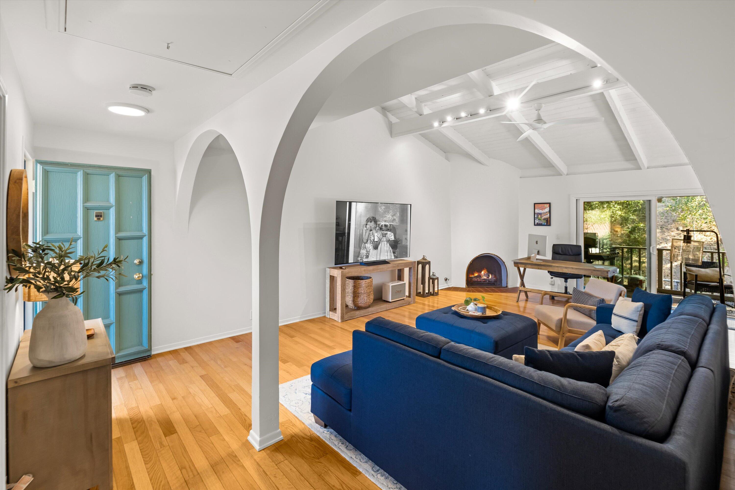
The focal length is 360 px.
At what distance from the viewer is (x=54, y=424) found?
1.72 m

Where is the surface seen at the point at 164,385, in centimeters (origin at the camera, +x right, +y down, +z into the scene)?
(-179, 125, 315)

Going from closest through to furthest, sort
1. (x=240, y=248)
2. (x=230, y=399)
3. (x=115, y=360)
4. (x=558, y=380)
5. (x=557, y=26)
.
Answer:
1. (x=557, y=26)
2. (x=558, y=380)
3. (x=230, y=399)
4. (x=115, y=360)
5. (x=240, y=248)

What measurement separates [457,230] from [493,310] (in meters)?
3.95

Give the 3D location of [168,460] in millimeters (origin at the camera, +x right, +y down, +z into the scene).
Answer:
(-1220, 1327, 2184)

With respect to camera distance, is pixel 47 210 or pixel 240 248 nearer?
pixel 47 210

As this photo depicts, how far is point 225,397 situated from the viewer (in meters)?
2.94

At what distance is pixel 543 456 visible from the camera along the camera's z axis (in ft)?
4.12

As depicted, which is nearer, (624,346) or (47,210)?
(624,346)

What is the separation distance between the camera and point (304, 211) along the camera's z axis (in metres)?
4.99

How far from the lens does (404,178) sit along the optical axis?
642 centimetres

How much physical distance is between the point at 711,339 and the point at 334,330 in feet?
11.9

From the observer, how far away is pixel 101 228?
3459 millimetres

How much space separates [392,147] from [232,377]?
14.7ft

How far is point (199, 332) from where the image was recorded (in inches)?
164

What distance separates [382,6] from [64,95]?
233 cm

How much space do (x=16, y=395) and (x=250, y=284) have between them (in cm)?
296

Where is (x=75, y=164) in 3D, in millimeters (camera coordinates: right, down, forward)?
(-2689, -744, 3277)

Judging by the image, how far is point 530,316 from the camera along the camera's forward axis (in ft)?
17.2

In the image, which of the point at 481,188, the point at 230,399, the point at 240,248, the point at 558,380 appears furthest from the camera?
the point at 481,188

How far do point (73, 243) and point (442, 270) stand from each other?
19.2ft

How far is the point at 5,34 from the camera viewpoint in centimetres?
156

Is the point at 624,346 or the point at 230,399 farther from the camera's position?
the point at 230,399
